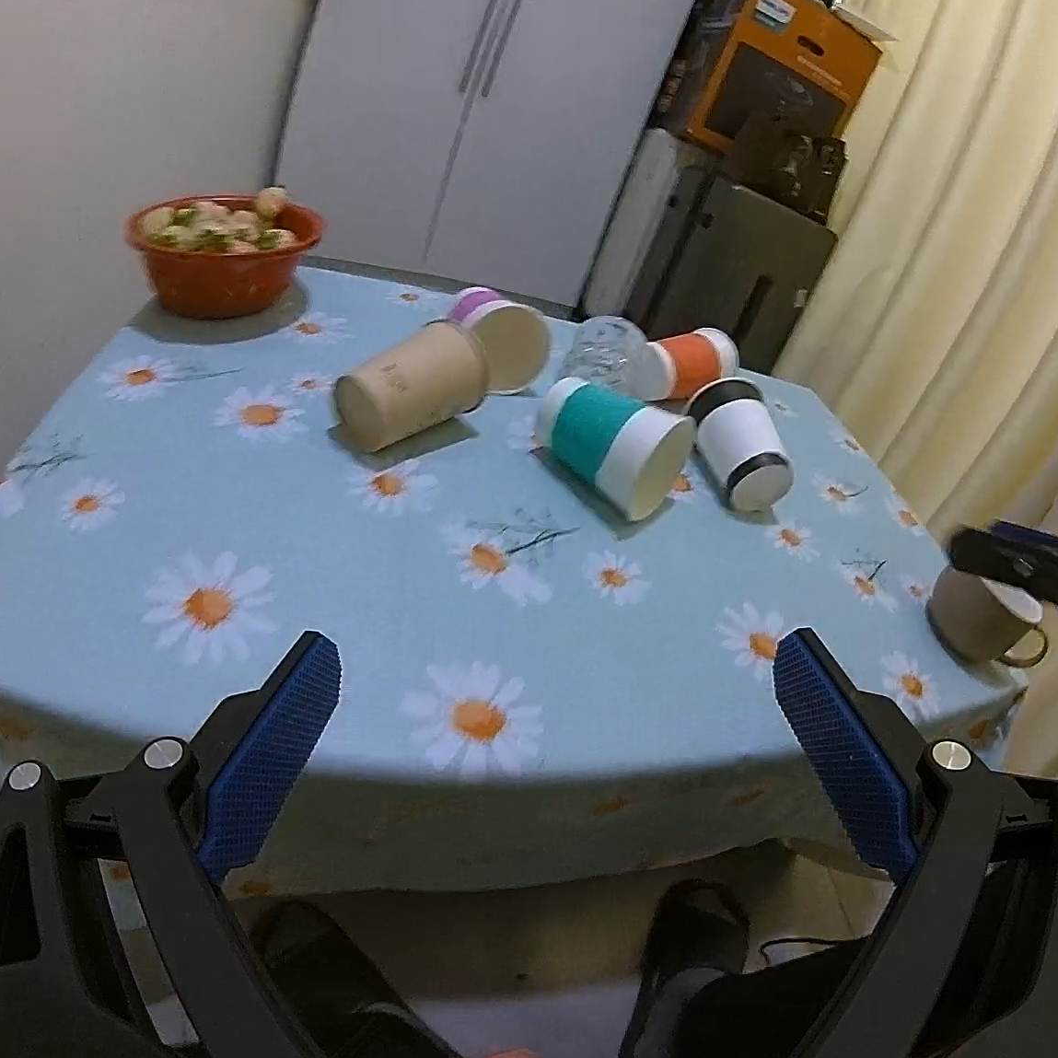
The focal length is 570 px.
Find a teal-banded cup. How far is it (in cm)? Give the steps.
Location: (622, 445)
Opposite edges: (595, 488), (627, 396)
Apparent size = sqrt((627 - 595)^2 + (488 - 396)^2) = 97 px
Physical size: about 6.3 cm
Distance = focal length * physical size / apparent size = 570 * 6.3 / 97 = 37.0 cm
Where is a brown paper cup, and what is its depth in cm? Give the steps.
Location: (427, 378)
Opposite edges: (395, 346), (430, 426)
Apparent size = sqrt((430 - 395)^2 + (426 - 346)^2) = 87 px
Physical size: about 5.5 cm
Distance = focal length * physical size / apparent size = 570 * 5.5 / 87 = 36.0 cm
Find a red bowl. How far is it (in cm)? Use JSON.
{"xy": [191, 283], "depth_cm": 35.7}
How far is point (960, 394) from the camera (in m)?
0.925
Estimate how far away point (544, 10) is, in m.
1.172
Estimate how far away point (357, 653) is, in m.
0.235
